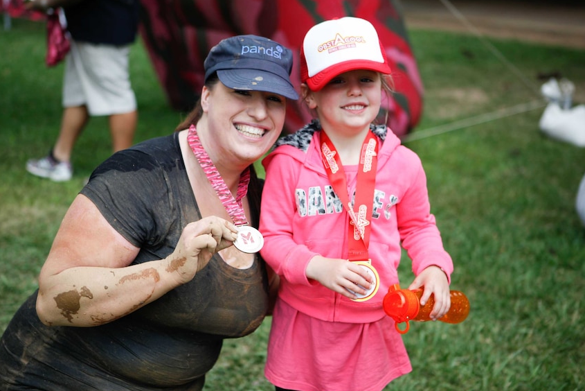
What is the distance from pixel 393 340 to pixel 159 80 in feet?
19.8

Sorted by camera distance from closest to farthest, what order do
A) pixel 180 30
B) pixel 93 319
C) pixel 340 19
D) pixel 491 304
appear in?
pixel 93 319
pixel 340 19
pixel 491 304
pixel 180 30

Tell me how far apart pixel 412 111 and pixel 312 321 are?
13.1 feet

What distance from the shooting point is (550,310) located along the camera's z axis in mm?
3591

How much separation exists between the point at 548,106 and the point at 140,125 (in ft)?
14.8

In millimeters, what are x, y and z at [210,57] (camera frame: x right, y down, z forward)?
(-253, -425, 2018)

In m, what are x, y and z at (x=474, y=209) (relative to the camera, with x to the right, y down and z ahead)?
(1.38, 0.11, 4.96)

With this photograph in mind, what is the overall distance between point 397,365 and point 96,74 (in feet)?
11.7

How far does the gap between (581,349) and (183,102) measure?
5264 mm

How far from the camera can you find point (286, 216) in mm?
2084

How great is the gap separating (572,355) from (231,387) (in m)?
1.66

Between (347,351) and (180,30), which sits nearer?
(347,351)

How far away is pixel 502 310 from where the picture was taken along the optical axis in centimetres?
360

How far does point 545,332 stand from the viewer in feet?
11.1

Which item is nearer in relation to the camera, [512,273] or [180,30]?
[512,273]

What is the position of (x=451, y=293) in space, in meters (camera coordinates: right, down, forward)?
(0.55, 0.34, 2.26)

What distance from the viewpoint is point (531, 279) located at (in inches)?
155

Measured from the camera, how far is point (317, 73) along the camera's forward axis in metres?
2.05

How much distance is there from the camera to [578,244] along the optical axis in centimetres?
436

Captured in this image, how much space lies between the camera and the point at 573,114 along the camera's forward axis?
22.9ft

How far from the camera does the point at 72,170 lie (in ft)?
17.2

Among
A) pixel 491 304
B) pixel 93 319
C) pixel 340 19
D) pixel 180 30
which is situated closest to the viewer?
pixel 93 319

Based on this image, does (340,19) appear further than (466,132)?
No
